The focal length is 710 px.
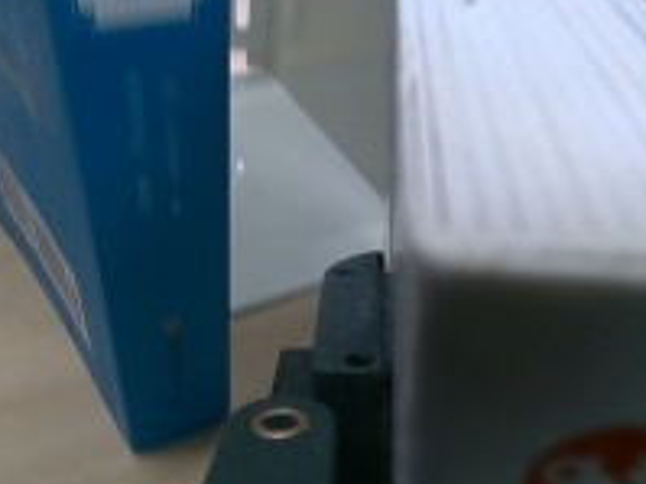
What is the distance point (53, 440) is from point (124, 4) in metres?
0.125

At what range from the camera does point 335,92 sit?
283 mm

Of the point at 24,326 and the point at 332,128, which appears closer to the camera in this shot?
the point at 24,326

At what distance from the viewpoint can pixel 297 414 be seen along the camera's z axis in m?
0.076

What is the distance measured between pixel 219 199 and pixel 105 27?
0.043 meters

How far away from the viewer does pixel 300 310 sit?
0.230 m

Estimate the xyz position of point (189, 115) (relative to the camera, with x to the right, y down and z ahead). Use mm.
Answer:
(-23, -22, 126)

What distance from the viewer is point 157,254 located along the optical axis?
143mm

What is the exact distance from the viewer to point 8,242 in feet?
0.782

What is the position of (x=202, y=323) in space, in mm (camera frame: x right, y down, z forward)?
(-27, 19, 163)

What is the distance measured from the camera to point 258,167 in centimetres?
28.0

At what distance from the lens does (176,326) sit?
0.159 metres

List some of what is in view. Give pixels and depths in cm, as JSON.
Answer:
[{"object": "blue book", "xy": [79, 128], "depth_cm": 11.8}]

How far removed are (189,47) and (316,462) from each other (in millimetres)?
76

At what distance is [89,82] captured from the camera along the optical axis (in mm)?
113

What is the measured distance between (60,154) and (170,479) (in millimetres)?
93

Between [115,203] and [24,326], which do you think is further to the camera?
[24,326]
